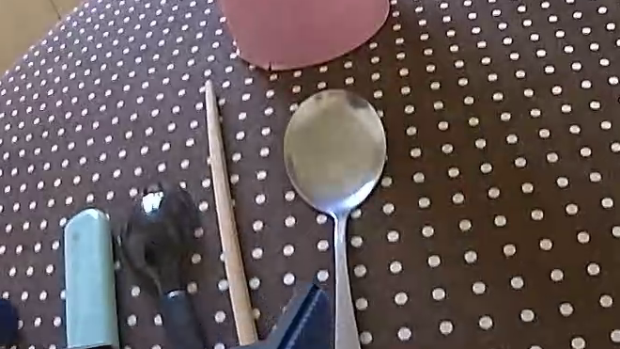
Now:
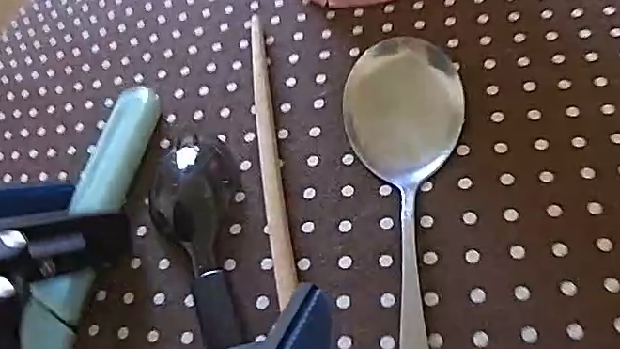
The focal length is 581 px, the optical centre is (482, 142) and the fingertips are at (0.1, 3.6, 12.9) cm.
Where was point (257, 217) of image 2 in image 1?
[214, 248]
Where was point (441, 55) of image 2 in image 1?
[364, 103]
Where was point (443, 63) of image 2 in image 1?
[366, 108]
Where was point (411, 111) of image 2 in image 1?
[340, 150]
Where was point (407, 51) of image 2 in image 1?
[333, 100]
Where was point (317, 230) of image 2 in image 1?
[265, 254]
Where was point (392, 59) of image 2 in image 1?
[321, 108]
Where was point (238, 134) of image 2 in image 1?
[196, 180]
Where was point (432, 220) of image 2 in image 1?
[361, 240]
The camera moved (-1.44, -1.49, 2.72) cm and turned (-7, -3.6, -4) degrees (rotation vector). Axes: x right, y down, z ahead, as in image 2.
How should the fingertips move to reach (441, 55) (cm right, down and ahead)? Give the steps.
In image 1: (364, 103)
Lens distortion: small
Corrected for the turn = (364, 103) rotated by (7, 3.6, 4) degrees = (405, 25)
Shift in x = 405 - 441 = -36 px
Pixels from centre = 405 - 482 = -77 px
Depth = (focal length * move right - pixels from centre * move ahead) / shift = (581 * (-1.44) - (-77) * 2.72) / (-36) = (-836.64 - (-209.44)) / (-36) = -627.2 / (-36) = 17.4 cm
Right of the camera = (x - centre x) * depth / focal length = (441 - 482) * 17.4 / 581 = -1.2 cm
Down from the camera = (y - centre y) * depth / focal length = (55 - 142) * 17.4 / 581 = -2.6 cm
From the fingertips = (right, down, depth) - fingertips = (-1.2, -2.6, 17.4) - (0.1, 3.6, 12.9) = (-1.3, -6.2, 4.5) cm
Is that point where the fingertips would close? no
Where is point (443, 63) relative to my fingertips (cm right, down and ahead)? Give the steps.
In image 1: (366, 108)
Lens distortion: small
Corrected for the turn = (366, 108) rotated by (7, 3.6, 4) degrees = (407, 30)
Shift in x = 407 - 443 = -36 px
Pixels from centre = 407 - 482 = -75 px
Depth = (focal length * move right - pixels from centre * move ahead) / shift = (581 * (-1.44) - (-75) * 2.72) / (-36) = (-836.64 - (-204)) / (-36) = -632.64 / (-36) = 17.6 cm
Right of the camera = (x - centre x) * depth / focal length = (443 - 482) * 17.6 / 581 = -1.2 cm
Down from the camera = (y - centre y) * depth / focal length = (63 - 142) * 17.6 / 581 = -2.4 cm
From the fingertips = (right, down, depth) - fingertips = (-1.2, -2.4, 17.6) - (0.1, 3.6, 12.9) = (-1.3, -6.0, 4.7) cm
Is that point where the fingertips would close? no
